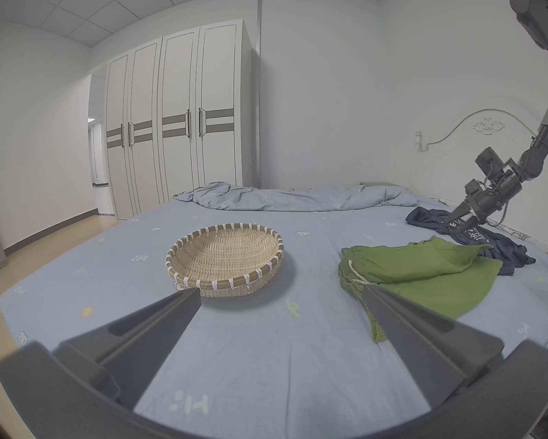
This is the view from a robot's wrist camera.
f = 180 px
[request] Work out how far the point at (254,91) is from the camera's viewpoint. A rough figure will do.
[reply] 155 centimetres
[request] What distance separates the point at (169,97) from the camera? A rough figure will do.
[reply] 119 centimetres
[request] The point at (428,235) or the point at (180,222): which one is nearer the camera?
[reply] the point at (428,235)
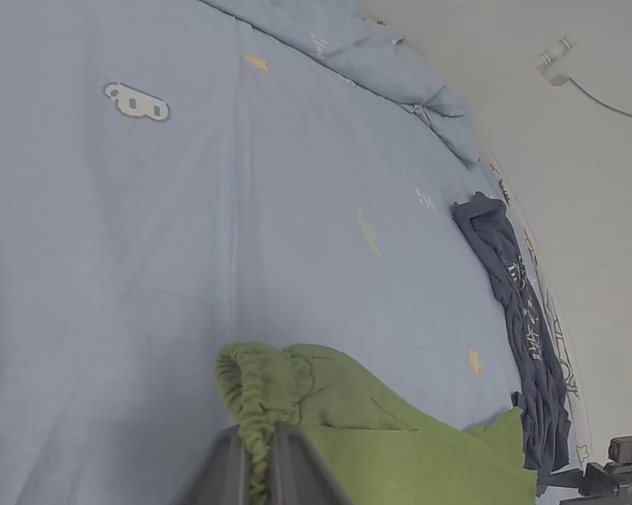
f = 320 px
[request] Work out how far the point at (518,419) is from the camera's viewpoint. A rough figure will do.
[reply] 35 centimetres
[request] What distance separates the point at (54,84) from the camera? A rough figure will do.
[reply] 16 centimetres
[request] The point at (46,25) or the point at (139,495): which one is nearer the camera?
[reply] the point at (139,495)
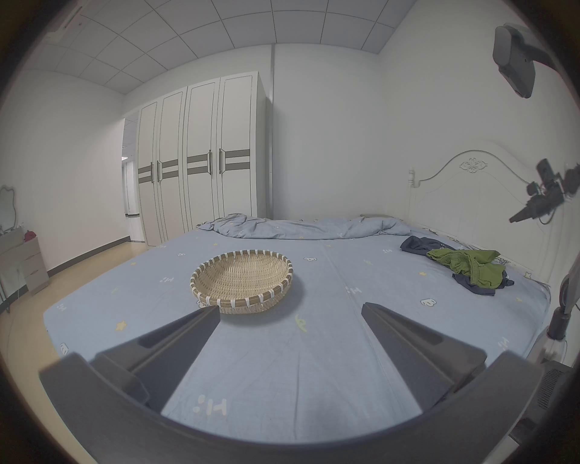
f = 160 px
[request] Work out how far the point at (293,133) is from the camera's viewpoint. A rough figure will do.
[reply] 169 centimetres
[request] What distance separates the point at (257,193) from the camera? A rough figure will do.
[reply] 143 centimetres
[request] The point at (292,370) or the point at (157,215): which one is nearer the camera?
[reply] the point at (292,370)
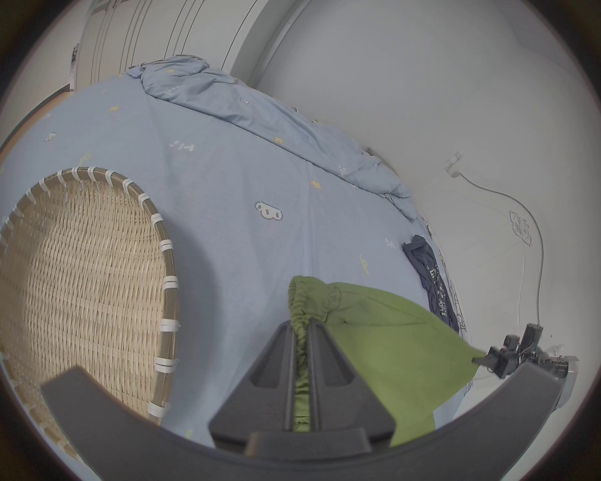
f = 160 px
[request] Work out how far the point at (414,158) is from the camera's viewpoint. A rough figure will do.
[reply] 124 centimetres
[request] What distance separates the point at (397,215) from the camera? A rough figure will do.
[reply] 71 centimetres
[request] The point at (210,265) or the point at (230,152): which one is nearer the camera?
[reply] the point at (210,265)
